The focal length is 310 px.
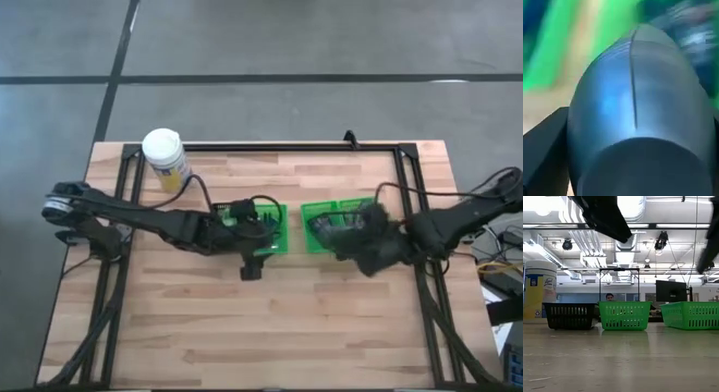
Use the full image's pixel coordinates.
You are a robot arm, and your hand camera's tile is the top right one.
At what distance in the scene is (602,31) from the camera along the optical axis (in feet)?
0.85

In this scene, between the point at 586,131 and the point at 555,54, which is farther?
the point at 555,54

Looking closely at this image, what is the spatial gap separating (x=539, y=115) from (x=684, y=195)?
27.7 centimetres

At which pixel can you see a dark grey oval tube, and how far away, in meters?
[637,138], 0.071 meters

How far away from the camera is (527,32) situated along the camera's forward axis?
33.5 cm

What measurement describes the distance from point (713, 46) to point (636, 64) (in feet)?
0.62

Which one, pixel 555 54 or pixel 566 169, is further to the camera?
pixel 555 54

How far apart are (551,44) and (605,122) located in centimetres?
22.2

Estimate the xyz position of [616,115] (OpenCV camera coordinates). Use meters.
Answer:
(-0.001, 0.004, 0.076)

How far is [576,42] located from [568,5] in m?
0.05

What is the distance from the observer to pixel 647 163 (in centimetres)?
7.4

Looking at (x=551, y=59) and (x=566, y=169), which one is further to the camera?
(x=551, y=59)

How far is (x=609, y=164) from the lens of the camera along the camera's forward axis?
74 mm

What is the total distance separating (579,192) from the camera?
0.08 meters

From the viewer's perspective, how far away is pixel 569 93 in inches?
12.86

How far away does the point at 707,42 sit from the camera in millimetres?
262

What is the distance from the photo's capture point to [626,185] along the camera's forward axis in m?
0.08

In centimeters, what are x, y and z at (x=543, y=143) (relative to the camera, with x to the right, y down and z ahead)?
(-1.9, 1.1, 7.7)
